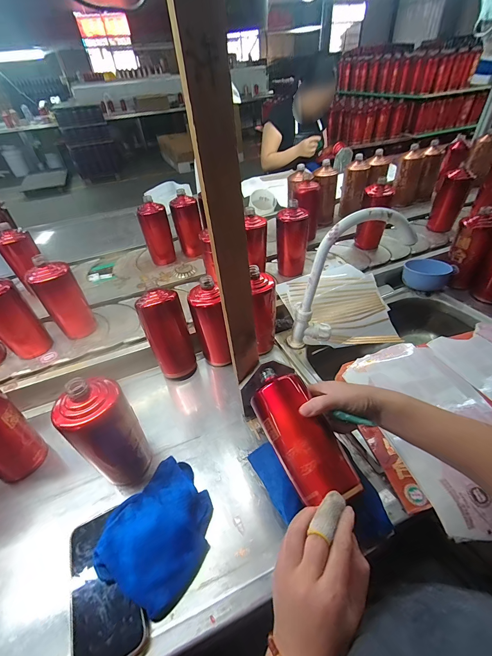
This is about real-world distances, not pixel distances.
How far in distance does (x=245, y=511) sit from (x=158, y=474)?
142mm

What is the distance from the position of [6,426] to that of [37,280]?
0.983ft

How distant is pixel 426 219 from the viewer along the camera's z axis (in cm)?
97.4

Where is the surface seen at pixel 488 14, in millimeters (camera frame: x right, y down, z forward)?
(676, -875, 804)

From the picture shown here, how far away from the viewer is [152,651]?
31.1cm

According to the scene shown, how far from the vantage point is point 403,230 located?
1.642ft

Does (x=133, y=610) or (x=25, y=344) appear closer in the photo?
(x=133, y=610)

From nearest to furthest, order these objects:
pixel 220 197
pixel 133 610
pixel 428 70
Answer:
pixel 220 197
pixel 133 610
pixel 428 70

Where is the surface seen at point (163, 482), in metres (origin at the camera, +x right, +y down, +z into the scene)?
(-0.121, 0.228, 0.425)

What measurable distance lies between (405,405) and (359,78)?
6.907 feet

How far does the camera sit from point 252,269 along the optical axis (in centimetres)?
55.1

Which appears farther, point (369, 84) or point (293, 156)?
point (369, 84)

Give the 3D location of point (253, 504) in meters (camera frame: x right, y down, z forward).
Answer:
(0.011, 0.253, 0.414)

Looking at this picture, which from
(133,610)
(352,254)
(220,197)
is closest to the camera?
(220,197)

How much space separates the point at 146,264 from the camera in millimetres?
931

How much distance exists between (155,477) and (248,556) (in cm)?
17.1

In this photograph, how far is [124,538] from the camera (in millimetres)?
364

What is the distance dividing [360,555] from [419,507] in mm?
142

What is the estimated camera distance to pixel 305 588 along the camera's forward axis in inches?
10.18

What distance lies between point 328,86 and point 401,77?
20.35 inches

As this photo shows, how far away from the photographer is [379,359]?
0.599 meters

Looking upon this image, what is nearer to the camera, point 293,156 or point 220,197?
point 220,197

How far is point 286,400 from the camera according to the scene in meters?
0.405
